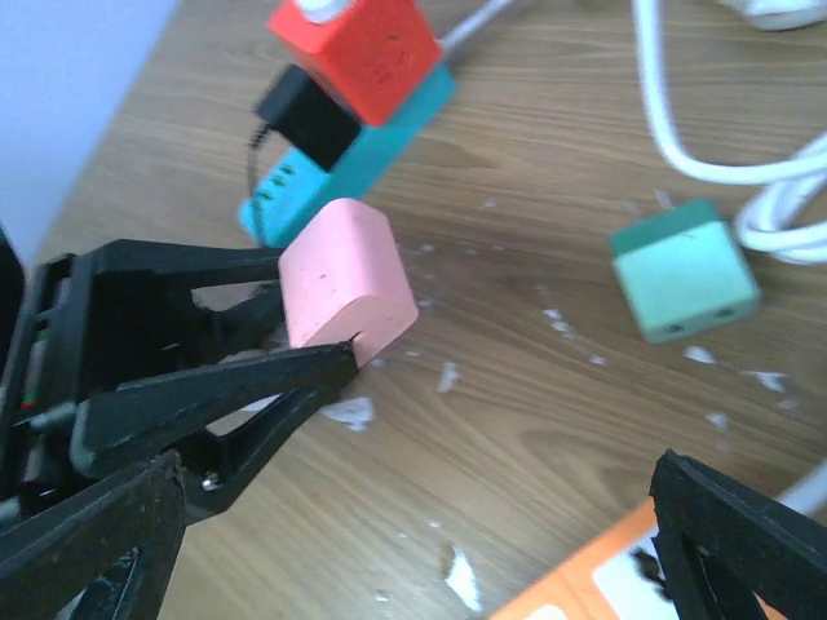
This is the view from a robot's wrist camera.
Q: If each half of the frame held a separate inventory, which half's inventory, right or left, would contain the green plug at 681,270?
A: Right
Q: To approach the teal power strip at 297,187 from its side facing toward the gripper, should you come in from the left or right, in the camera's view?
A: Right
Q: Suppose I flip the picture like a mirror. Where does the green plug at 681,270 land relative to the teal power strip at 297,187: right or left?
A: Left
